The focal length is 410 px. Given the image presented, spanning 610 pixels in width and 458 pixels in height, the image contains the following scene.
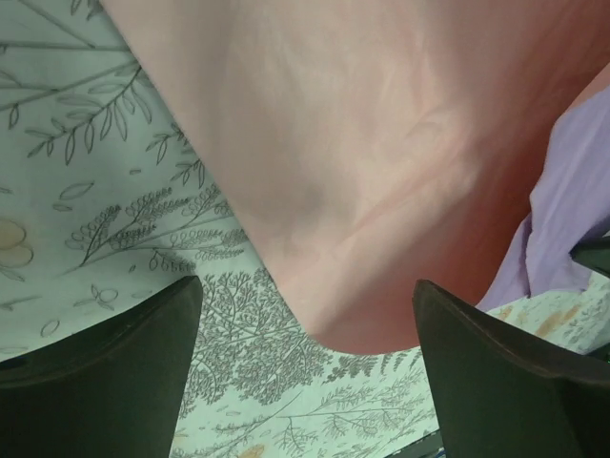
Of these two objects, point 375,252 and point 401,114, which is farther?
point 375,252

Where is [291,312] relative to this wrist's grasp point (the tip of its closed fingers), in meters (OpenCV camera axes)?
(-0.008, 0.018, 0.040)

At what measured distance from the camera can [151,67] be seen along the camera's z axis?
0.107 m

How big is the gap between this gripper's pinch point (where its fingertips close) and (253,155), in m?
0.050

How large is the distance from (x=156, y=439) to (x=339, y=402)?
17.8 cm

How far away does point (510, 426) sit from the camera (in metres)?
0.076

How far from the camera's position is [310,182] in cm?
15.2

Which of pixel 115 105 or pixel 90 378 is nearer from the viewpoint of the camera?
pixel 90 378

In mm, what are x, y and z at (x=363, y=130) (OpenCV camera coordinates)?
(22, -37, 152)

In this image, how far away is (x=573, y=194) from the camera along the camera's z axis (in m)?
0.259

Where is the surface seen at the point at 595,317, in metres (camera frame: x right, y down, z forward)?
(0.348, 0.106, 0.476)

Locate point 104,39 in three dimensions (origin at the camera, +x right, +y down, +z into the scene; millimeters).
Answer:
(-48, -45, 99)

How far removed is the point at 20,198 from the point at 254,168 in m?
0.067

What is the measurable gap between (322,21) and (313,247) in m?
0.086

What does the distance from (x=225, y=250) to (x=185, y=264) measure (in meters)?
0.015

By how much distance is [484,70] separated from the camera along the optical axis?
166 mm

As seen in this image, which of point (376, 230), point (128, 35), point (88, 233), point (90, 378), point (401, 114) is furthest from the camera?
point (376, 230)

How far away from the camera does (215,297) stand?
162mm

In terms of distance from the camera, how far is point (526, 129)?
200 mm

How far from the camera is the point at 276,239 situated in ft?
0.527

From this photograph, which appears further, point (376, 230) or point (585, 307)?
point (585, 307)

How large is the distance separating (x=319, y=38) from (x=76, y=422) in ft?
0.378

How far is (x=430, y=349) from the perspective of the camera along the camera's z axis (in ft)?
0.416

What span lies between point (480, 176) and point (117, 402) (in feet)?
0.604

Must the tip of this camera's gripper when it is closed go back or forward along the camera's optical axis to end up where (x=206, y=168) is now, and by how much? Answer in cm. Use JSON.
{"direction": "back", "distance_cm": 1.9}

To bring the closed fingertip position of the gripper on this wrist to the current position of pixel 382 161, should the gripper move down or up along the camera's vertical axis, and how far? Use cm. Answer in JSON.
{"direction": "up", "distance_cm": 4.7}

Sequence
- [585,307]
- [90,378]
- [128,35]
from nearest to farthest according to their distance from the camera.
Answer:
[90,378], [128,35], [585,307]
